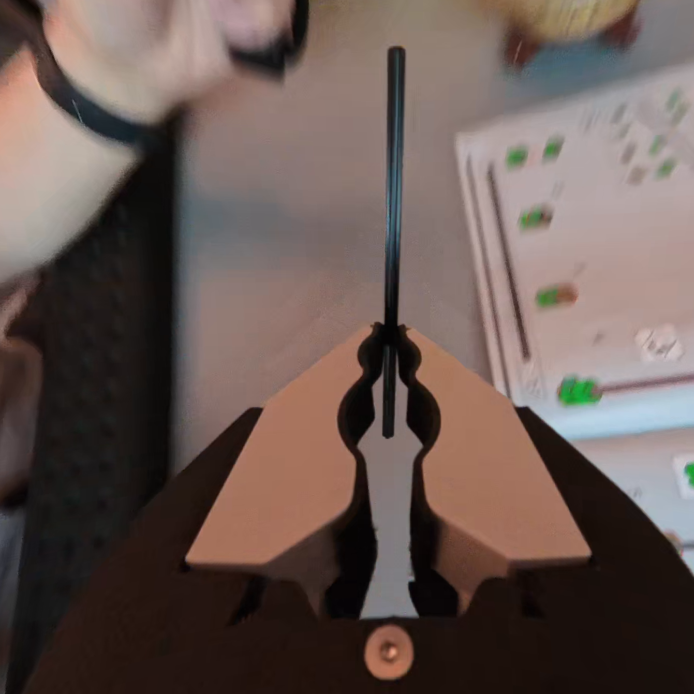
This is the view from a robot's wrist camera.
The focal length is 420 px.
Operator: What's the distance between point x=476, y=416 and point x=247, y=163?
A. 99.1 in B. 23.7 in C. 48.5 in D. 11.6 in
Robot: D
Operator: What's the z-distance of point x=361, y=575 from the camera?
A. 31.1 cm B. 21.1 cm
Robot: B
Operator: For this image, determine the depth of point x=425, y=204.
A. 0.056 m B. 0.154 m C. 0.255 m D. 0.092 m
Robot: C
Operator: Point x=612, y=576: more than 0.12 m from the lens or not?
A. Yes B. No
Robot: B
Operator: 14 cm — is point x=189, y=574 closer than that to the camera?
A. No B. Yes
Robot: B
